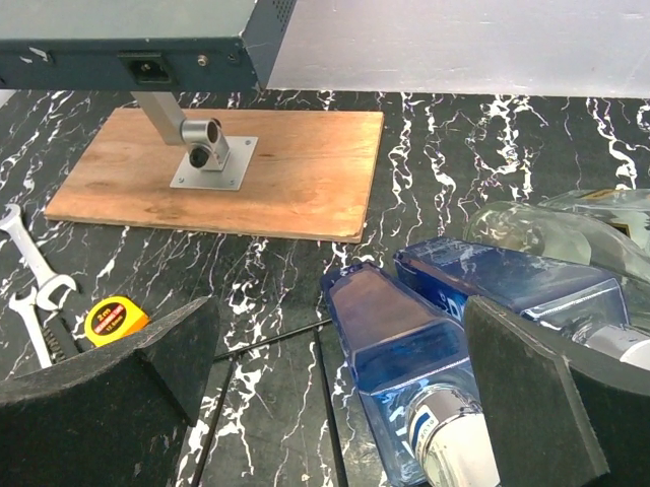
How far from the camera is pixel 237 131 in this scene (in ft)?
2.136

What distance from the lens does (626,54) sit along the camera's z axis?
55.4cm

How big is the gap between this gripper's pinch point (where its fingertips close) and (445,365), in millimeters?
73

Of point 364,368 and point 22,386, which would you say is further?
point 364,368

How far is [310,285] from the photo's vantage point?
497 mm

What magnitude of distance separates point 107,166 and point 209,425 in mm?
416

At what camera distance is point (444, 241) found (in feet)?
1.332

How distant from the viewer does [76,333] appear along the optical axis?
20.06 inches

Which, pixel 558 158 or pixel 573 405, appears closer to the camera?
pixel 573 405

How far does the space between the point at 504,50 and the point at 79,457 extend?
664 millimetres

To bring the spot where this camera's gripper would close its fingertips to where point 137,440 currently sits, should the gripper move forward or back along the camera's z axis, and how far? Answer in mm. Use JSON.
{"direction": "back", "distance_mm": 57}

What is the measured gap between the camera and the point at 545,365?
0.282ft

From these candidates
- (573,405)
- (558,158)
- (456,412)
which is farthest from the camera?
(558,158)

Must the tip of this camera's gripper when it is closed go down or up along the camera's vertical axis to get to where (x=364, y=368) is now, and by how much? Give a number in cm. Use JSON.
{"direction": "down", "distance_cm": 3.8}

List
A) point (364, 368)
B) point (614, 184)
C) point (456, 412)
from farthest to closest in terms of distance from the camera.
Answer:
point (614, 184) > point (364, 368) > point (456, 412)

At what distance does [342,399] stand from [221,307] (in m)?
0.173

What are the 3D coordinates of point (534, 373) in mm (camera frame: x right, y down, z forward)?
(45, 28, 91)

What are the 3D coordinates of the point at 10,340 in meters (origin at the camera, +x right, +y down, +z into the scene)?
(-0.361, 0.111, 0.518)

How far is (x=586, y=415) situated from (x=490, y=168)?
52.6cm

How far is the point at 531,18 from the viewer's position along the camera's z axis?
55.2cm

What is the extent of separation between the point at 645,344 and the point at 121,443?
17.3 centimetres

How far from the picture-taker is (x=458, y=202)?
1.743 feet

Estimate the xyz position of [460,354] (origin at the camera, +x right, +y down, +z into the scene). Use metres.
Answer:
(0.060, 0.049, 0.190)

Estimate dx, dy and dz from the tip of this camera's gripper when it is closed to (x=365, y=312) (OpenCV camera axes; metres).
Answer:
(0.025, 0.024, 0.124)

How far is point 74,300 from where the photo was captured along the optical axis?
0.537 metres

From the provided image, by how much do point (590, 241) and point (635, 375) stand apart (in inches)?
11.89

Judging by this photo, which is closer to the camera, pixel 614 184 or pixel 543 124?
pixel 614 184
